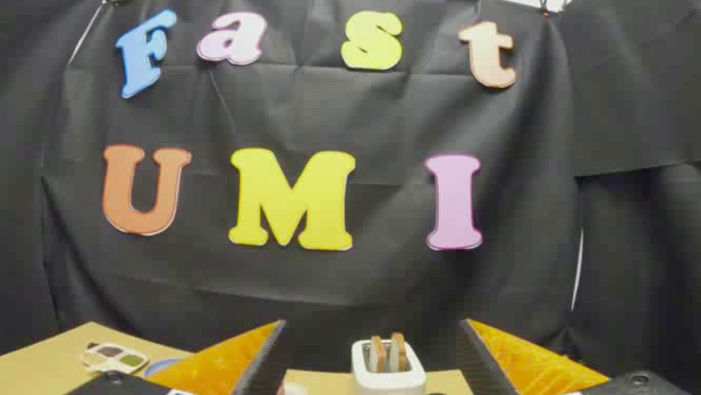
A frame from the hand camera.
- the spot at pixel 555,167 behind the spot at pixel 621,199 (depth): 20 cm.
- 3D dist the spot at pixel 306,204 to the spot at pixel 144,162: 54 cm.
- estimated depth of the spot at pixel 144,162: 91 cm.
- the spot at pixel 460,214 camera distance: 91 cm.
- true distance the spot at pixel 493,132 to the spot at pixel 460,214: 30 cm.
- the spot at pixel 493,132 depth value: 94 cm.
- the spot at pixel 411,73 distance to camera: 100 cm.
